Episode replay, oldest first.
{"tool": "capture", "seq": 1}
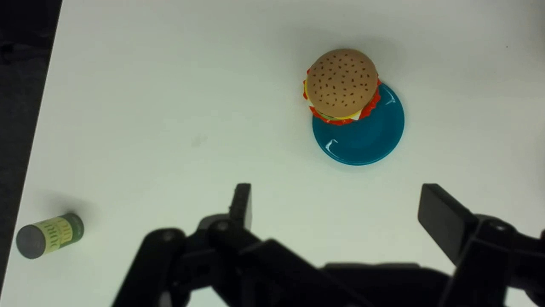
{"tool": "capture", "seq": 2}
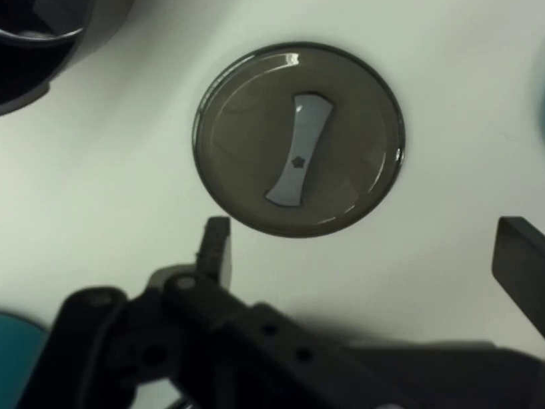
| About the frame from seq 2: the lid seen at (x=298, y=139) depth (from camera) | 258 mm |
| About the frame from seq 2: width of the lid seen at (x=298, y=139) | 111 mm |
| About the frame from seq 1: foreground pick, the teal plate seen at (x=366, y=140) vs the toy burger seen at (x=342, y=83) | the toy burger |
